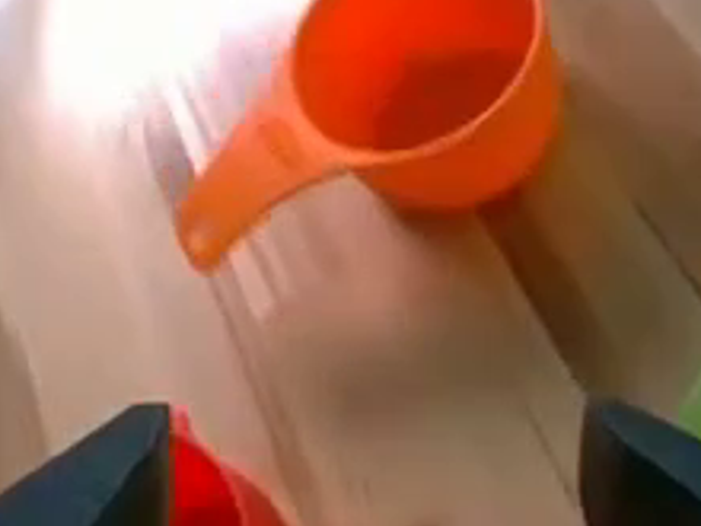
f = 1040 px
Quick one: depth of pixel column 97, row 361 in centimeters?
About 39.2 centimetres.

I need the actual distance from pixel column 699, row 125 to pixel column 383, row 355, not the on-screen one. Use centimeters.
About 12.6 centimetres.

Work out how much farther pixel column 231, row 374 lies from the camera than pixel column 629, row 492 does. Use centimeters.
About 27.3 centimetres.

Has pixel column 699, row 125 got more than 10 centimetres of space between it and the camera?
Yep.

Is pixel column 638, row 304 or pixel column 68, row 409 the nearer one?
Pixel column 638, row 304.

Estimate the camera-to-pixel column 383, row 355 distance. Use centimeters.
About 34.8 centimetres.

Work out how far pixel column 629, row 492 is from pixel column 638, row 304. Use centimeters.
About 23.8 centimetres.

